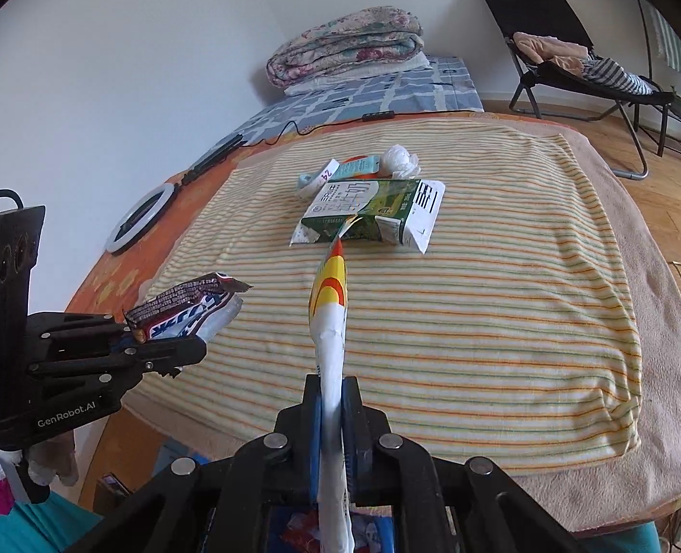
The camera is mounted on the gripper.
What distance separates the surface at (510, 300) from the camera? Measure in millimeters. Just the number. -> 196
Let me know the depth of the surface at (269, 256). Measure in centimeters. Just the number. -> 31.5
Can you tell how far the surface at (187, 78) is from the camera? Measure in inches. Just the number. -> 34.7
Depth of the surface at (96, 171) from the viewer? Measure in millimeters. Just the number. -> 629
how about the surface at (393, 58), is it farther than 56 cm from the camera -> Yes
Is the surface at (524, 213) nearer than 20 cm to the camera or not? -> No
